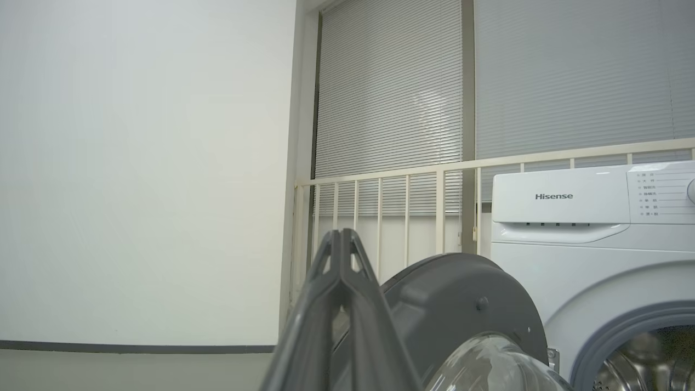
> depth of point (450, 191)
about 110.7 cm
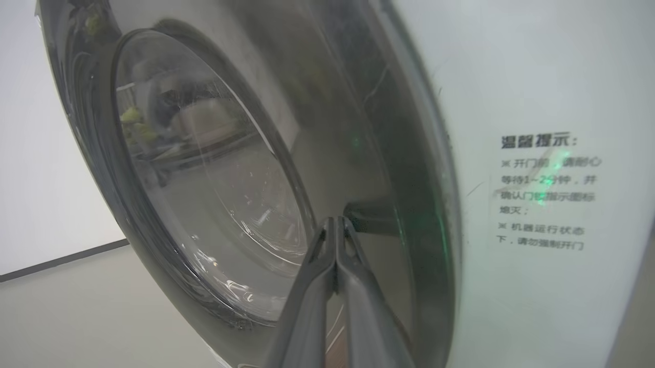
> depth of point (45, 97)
about 96.4 cm
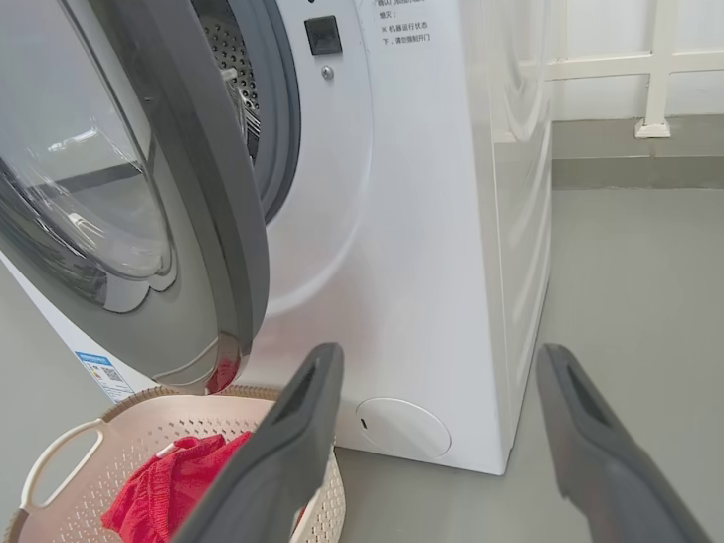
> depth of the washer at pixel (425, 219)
about 34.0 cm
